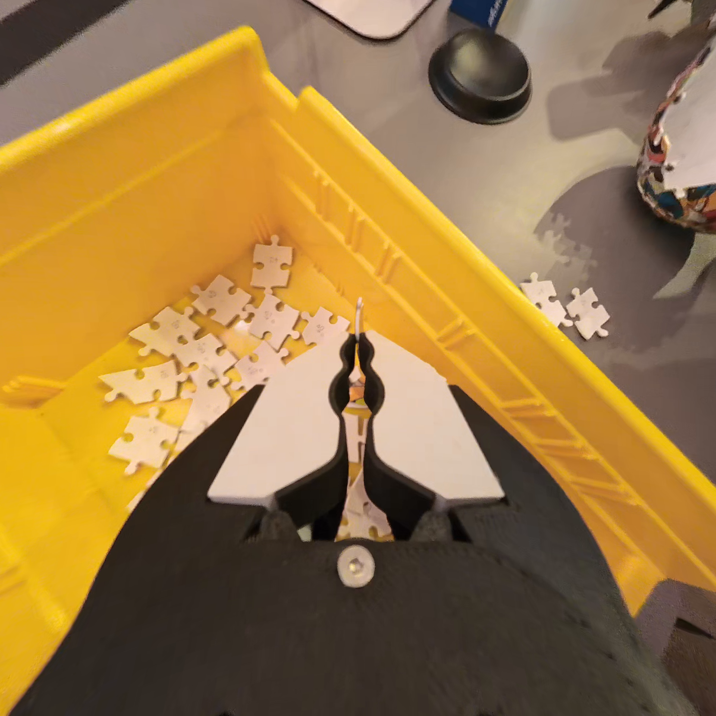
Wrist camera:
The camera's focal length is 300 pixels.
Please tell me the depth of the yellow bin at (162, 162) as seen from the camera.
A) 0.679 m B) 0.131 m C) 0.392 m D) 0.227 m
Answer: B
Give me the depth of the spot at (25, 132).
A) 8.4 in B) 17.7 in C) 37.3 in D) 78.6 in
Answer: A
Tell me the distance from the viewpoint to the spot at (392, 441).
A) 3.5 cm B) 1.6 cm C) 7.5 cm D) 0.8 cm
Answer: C
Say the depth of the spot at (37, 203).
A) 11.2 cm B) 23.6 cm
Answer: A
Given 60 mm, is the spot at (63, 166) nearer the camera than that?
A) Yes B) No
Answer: B
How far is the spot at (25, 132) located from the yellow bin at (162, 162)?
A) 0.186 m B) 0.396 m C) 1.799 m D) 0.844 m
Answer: A
